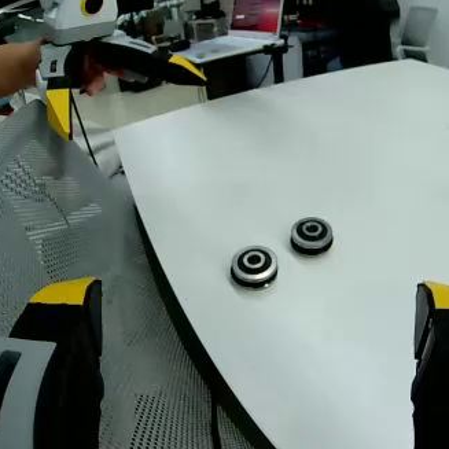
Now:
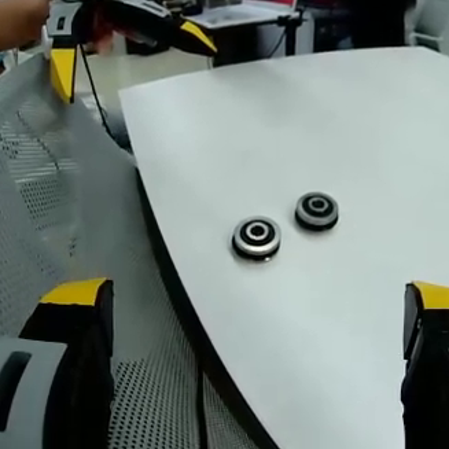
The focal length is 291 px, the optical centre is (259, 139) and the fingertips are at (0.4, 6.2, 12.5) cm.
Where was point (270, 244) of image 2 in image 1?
[267, 271]
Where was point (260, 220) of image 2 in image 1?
[256, 249]
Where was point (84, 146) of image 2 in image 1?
[82, 187]
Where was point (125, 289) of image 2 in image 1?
[132, 321]
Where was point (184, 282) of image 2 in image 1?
[185, 309]
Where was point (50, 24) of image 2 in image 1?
[43, 67]
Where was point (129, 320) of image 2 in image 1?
[140, 352]
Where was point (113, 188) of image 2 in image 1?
[113, 227]
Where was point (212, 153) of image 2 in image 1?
[206, 186]
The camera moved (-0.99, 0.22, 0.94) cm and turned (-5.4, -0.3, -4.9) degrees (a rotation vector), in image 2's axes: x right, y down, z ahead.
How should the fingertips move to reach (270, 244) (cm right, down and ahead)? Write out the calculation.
Match in image 1: (267, 271)
Lens distortion: too large to triangulate
Estimated depth ≈ 23.9 cm
Right of the camera ≈ 0.9 cm
Down from the camera ≈ 9.1 cm
Offset = (right, down, depth) − fingertips = (0.9, 9.1, 23.9) − (0.4, 6.2, 12.5) = (0.5, 2.9, 11.4) cm
Between the fingers? no
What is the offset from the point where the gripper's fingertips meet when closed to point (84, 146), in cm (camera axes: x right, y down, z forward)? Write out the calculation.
Match in image 1: (82, 187)
Lens distortion: too large to triangulate
Estimated depth ≈ 26.5 cm
Right of the camera ≈ -18.3 cm
Down from the camera ≈ 0.7 cm
Offset = (right, down, depth) − fingertips = (-18.3, 0.7, 26.5) − (0.4, 6.2, 12.5) = (-18.7, -5.5, 14.0) cm
Between the fingers? no
